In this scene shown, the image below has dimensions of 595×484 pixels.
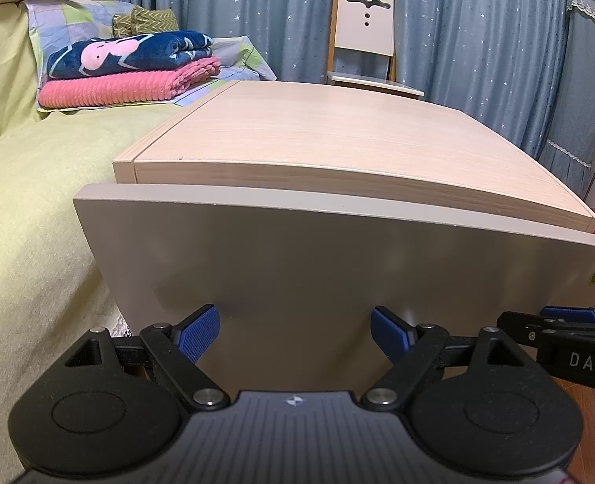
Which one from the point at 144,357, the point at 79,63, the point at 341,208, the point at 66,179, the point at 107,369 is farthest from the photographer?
the point at 79,63

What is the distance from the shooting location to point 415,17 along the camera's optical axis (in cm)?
113.0

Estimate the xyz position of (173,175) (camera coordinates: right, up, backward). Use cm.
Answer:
(-6.7, 3.6, -14.8)

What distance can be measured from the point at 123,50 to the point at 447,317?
32.48 inches

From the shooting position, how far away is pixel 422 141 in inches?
8.11

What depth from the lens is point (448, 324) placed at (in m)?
0.14

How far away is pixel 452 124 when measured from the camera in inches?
11.46

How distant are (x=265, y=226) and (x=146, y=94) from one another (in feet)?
2.20

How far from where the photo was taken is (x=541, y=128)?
4.275ft

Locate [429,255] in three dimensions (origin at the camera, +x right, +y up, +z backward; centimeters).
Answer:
(5.6, -0.6, -11.7)

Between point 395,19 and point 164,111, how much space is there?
1.30 m

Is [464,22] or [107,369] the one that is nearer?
[107,369]

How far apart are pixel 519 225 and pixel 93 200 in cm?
19.9

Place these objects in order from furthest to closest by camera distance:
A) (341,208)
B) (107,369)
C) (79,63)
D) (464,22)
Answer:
(464,22) → (79,63) → (341,208) → (107,369)

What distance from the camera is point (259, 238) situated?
0.12m

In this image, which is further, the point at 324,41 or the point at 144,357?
the point at 324,41

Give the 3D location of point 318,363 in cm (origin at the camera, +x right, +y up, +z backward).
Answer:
(1.2, -7.0, -16.1)

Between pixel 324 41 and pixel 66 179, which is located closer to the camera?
pixel 66 179

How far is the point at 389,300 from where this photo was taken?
0.435 ft

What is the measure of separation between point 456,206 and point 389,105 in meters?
0.22

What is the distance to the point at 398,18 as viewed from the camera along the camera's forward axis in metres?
1.12

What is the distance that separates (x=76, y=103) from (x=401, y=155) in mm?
835

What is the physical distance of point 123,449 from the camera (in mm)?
39
